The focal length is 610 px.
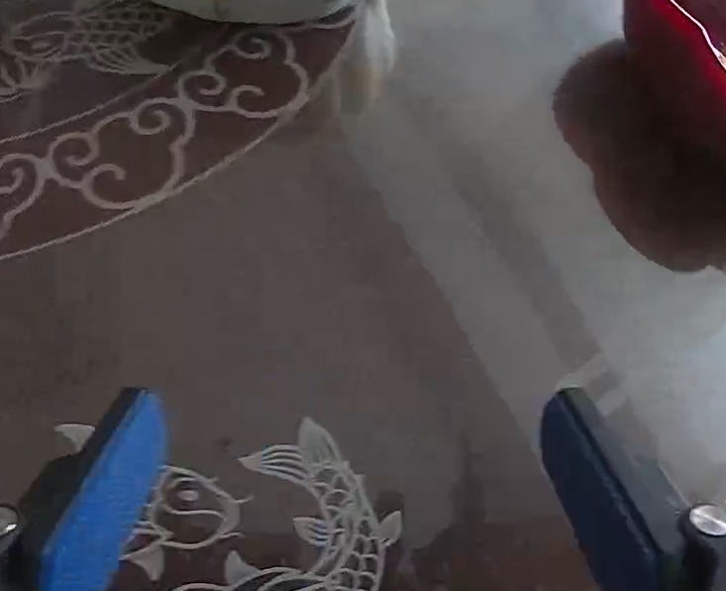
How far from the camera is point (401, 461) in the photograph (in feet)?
0.588

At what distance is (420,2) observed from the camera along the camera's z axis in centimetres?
27.7

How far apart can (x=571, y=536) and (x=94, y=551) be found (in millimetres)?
151

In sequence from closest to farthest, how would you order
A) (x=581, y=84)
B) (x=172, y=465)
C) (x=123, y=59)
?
(x=172, y=465) → (x=123, y=59) → (x=581, y=84)

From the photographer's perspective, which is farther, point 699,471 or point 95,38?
point 95,38

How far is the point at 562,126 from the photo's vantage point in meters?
0.258

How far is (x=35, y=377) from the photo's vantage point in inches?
6.49

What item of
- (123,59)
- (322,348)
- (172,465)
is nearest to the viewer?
(172,465)

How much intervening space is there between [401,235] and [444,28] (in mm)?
124

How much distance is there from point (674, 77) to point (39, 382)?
290 mm

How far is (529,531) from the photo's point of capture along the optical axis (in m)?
0.176

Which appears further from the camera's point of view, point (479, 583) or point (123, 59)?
point (123, 59)

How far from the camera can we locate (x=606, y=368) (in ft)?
0.682

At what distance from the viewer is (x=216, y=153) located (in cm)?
21.2

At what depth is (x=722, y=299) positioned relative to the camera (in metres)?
0.234

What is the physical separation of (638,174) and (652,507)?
21.3cm

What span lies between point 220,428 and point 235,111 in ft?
0.396

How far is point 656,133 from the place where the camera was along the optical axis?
27.2 cm

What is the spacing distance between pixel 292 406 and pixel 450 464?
5.1 cm

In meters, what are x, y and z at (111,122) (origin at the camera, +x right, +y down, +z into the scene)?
(-0.095, -0.063, 0.208)

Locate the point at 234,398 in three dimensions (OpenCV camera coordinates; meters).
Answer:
(-0.038, 0.031, 0.177)

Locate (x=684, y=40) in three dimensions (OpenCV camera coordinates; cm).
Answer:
(14.9, -11.3, 23.3)
